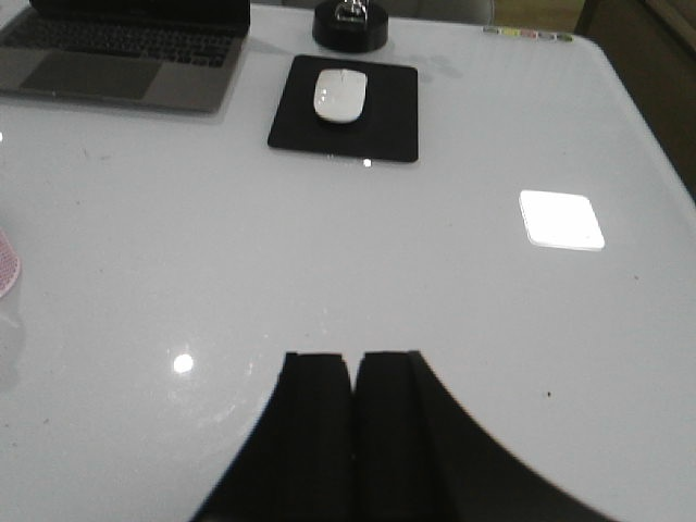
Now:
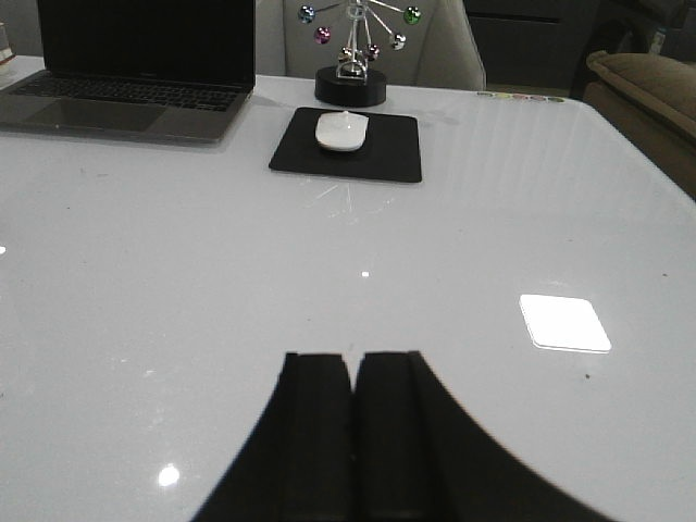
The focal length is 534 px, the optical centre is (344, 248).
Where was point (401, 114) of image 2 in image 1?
[402, 64]
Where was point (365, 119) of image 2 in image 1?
[364, 79]
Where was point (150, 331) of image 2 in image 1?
[168, 348]
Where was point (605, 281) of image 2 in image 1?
[579, 283]
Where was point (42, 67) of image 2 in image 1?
[27, 4]
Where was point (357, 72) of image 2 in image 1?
[357, 12]
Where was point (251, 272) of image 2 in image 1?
[255, 279]
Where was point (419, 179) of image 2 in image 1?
[415, 158]
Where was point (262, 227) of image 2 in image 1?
[263, 223]
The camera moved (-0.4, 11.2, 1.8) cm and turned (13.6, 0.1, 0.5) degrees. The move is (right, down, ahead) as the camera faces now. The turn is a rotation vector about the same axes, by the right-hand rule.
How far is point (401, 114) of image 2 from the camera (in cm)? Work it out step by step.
Same point in image 1: (402, 64)
Lens distortion: small
Without the rotation = (402, 64) rotated by (-13.6, -0.1, -0.5) degrees = (397, 197)
Parallax in y = 197 − 114 = 83 px
Pixels from centre = 197 − 248 = -51 px
Depth = (focal length × move down − pixels from centre × move ahead) ÷ parallax = (534 × 11.2 − (-51) × 1.8) ÷ 83 = (5980.8 − (-91.8)) ÷ 83 = 6072.6 ÷ 83 = 73.2 cm
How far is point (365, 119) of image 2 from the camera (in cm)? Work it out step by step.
Same point in image 1: (364, 79)
Lens distortion: small
Without the rotation = (364, 79) rotated by (-13.6, -0.1, -0.5) degrees = (361, 211)
Parallax in y = 211 − 119 = 92 px
Pixels from centre = 211 − 248 = -37 px
Depth = (focal length × move down − pixels from centre × move ahead) ÷ parallax = (534 × 11.2 − (-37) × 1.8) ÷ 92 = (5980.8 − (-66.6)) ÷ 92 = 6047.4 ÷ 92 = 65.7 cm
